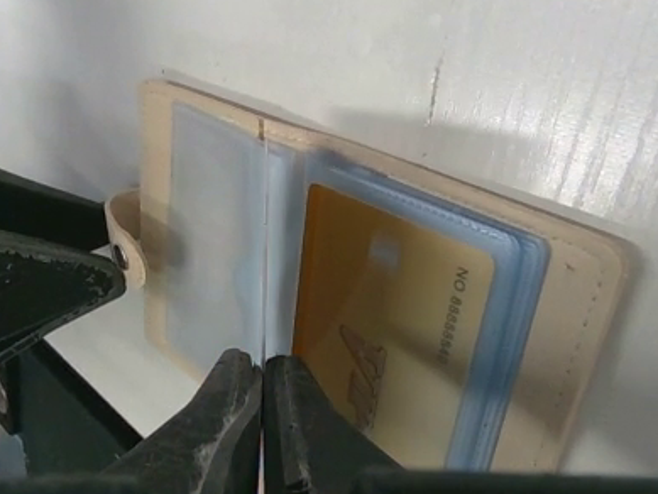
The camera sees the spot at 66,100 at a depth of 27.0 cm.
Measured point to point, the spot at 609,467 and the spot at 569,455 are 0.9 cm apart.
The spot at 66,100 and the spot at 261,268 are 13.0 cm apart.
